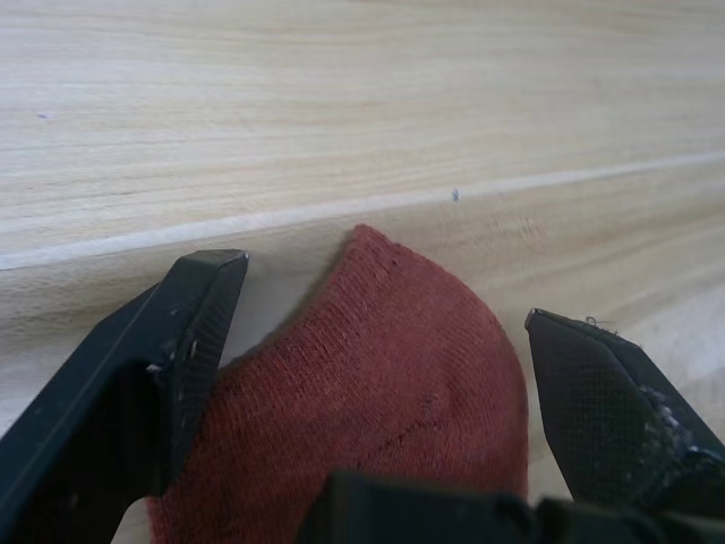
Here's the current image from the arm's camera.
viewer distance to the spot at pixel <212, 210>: 0.111m.
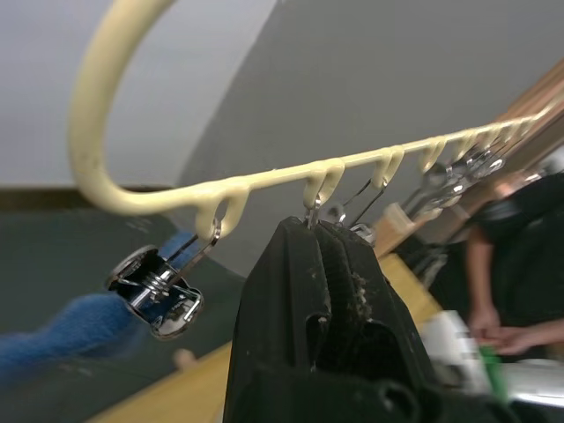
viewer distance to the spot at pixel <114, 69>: 0.075m.
